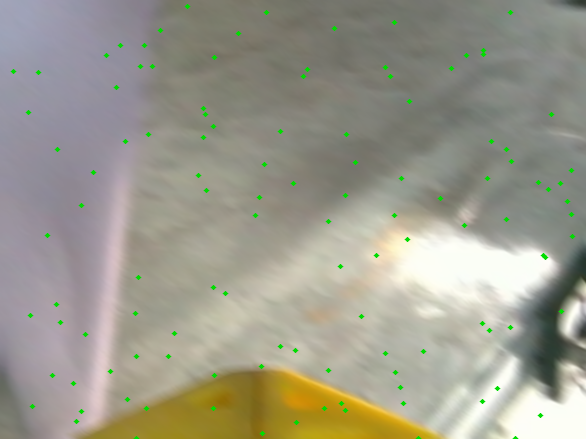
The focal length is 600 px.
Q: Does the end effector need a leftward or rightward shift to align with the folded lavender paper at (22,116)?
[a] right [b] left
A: b
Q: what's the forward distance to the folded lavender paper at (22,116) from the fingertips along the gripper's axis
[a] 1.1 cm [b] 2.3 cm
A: a
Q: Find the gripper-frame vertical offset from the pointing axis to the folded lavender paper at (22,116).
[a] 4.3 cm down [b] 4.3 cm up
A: b
